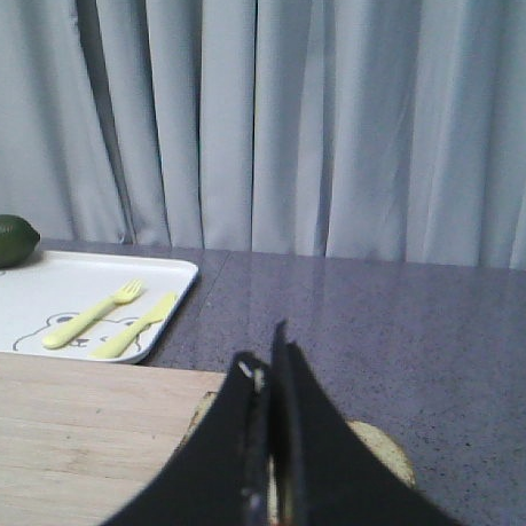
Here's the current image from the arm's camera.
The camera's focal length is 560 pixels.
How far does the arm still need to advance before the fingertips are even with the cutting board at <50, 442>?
19.9 cm or so.

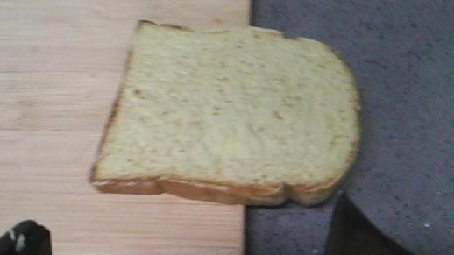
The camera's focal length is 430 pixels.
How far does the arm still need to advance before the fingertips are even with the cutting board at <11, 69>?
19.6 cm or so.

